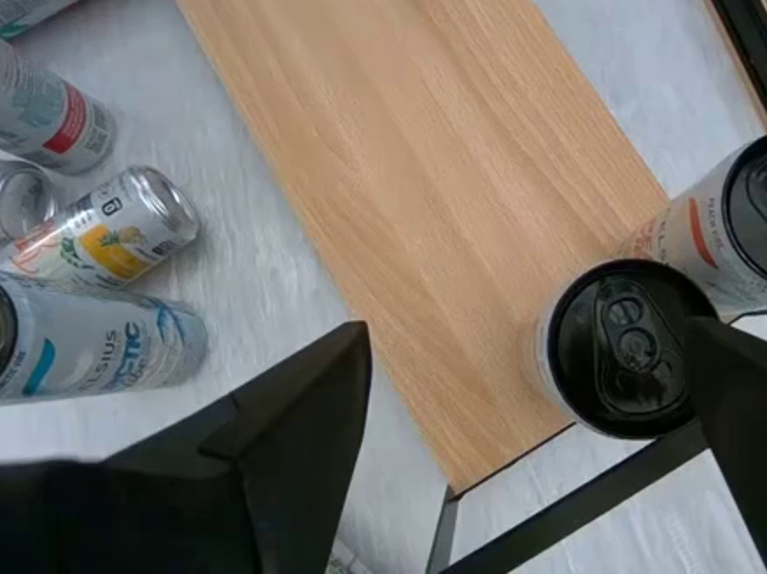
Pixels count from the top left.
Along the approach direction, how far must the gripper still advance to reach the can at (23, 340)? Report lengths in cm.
Approx. 10.0cm.
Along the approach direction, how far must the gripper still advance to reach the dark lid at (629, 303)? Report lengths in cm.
Approx. 6.2cm.
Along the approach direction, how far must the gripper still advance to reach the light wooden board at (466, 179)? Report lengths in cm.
Approx. 24.2cm.
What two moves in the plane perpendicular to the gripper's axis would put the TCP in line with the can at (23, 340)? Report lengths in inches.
The gripper should go 7.3in left and 2.0in down.
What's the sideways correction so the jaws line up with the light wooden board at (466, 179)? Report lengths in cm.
Around 1.4cm left.
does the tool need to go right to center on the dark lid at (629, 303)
Yes
